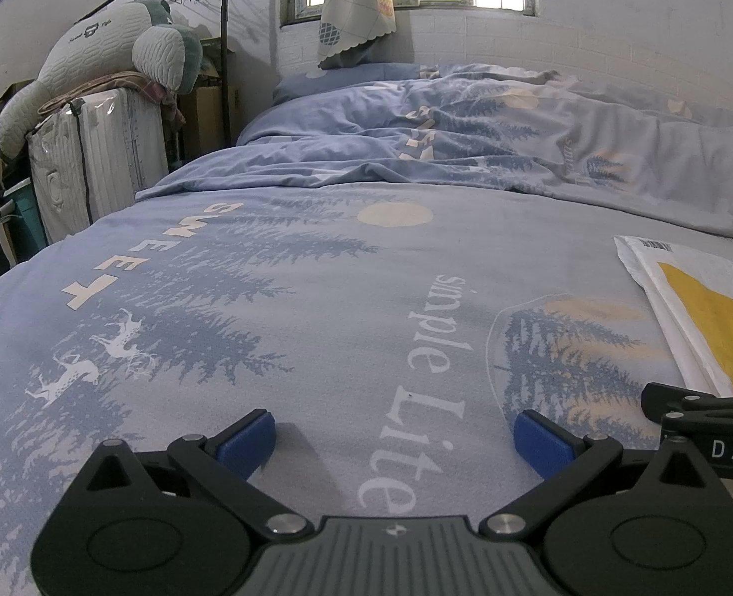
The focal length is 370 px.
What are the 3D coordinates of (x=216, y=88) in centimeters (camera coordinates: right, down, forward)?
(-53.2, -73.3, 107.7)

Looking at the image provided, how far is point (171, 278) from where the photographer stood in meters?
0.279

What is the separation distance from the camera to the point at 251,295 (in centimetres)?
24.4

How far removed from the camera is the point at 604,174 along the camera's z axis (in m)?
0.564

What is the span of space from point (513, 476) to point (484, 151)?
0.617 meters

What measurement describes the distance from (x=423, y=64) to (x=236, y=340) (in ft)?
3.938

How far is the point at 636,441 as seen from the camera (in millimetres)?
120

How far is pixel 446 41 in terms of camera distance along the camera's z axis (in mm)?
1006

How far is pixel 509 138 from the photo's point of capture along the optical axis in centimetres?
63.0

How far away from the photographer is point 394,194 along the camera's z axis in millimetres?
452

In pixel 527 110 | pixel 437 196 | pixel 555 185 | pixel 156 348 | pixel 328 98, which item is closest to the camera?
pixel 156 348

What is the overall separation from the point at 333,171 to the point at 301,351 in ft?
1.503

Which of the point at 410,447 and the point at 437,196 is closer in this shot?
the point at 410,447

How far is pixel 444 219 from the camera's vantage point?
0.370m

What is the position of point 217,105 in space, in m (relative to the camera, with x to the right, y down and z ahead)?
(-0.526, -0.672, 1.101)

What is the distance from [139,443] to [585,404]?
0.202 m

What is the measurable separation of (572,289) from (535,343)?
0.082 metres

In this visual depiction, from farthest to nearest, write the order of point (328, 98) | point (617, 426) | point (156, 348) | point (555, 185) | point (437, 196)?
point (328, 98) → point (555, 185) → point (437, 196) → point (156, 348) → point (617, 426)

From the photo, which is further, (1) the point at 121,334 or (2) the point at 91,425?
(1) the point at 121,334

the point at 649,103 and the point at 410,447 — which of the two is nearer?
the point at 410,447

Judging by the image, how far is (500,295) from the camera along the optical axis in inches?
8.79

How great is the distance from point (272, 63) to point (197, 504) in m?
1.493

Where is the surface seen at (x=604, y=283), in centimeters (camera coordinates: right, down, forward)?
(17.8, -1.4, 23.9)
